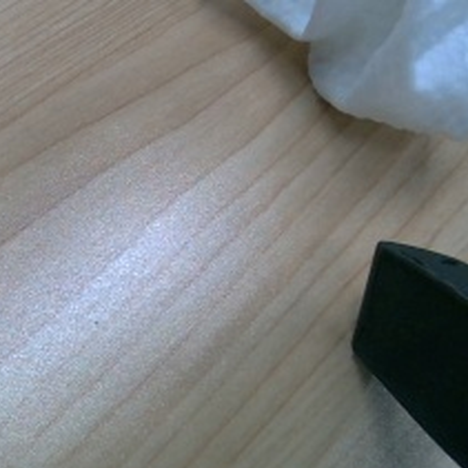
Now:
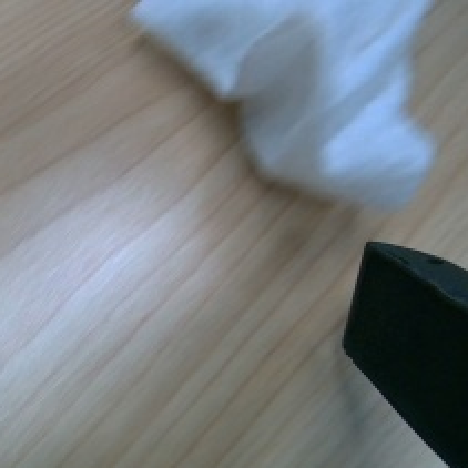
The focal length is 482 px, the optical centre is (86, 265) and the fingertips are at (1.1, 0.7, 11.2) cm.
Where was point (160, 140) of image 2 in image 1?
[232, 84]
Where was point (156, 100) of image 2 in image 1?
[226, 49]
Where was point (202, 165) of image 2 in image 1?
[271, 110]
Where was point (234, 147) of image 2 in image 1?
[301, 94]
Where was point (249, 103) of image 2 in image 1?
[322, 45]
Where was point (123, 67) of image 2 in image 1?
[189, 21]
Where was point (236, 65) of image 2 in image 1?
[311, 6]
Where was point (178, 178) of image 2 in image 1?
[247, 122]
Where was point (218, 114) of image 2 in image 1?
[285, 63]
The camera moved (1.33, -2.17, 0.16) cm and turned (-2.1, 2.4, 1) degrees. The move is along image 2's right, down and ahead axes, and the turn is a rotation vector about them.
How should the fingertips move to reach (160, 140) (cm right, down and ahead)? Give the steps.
Same point in image 1: (232, 84)
Lens distortion: small
With the camera's turn undone = (232, 84) rotated by (2.1, -2.4, -1) degrees = (209, 63)
Shift in y = 63 - 140 = -77 px
Pixels from centre = 63 - 265 = -202 px
Depth = (focal length * move down - pixels from centre * move ahead) / shift = (482 * (-2.17) - (-202) * 0.16) / (-77) = (-1045.94 - (-32.32)) / (-77) = -1013.62 / (-77) = 13.2 cm
Right of the camera = (x - centre x) * depth / focal length = (160 - 86) * 13.2 / 482 = 2.0 cm
Down from the camera = (y - centre y) * depth / focal length = (140 - 265) * 13.2 / 482 = -3.4 cm
Offset = (right, down, depth) - fingertips = (2.0, -3.4, 13.2) - (1.1, 0.7, 11.2) = (0.9, -4.1, 2.0) cm
Between the fingers? no
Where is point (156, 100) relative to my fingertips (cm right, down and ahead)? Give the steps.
Same point in image 1: (226, 49)
Lens distortion: small
With the camera's turn undone = (226, 49) rotated by (2.1, -2.4, -1) degrees = (203, 28)
Shift in y = 28 - 100 = -72 px
Pixels from centre = 28 - 265 = -237 px
Depth = (focal length * move down - pixels from centre * move ahead) / shift = (482 * (-2.17) - (-237) * 0.16) / (-72) = (-1045.94 - (-37.92)) / (-72) = -1008.02 / (-72) = 14.0 cm
Right of the camera = (x - centre x) * depth / focal length = (156 - 86) * 14.0 / 482 = 2.0 cm
Down from the camera = (y - centre y) * depth / focal length = (100 - 265) * 14.0 / 482 = -4.8 cm
Offset = (right, down, depth) - fingertips = (2.0, -4.8, 14.0) - (1.1, 0.7, 11.2) = (0.9, -5.5, 2.8) cm
Between the fingers? no
